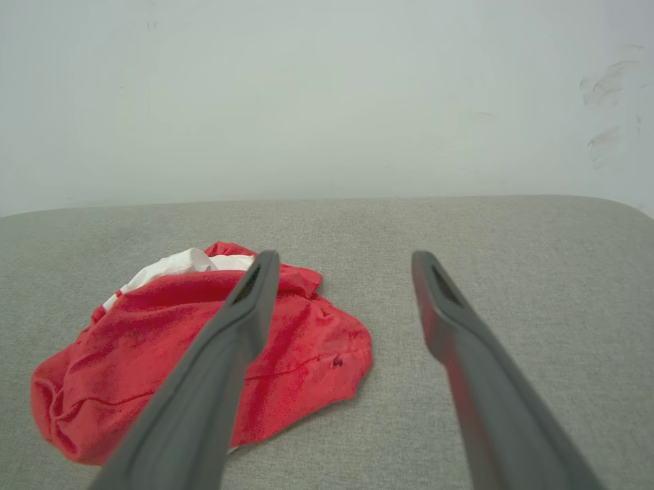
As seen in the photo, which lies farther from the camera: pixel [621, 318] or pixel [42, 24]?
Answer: pixel [42, 24]
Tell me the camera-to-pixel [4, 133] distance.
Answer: 71 cm
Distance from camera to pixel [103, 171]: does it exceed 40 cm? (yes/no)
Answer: yes
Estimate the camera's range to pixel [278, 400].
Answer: 23 cm
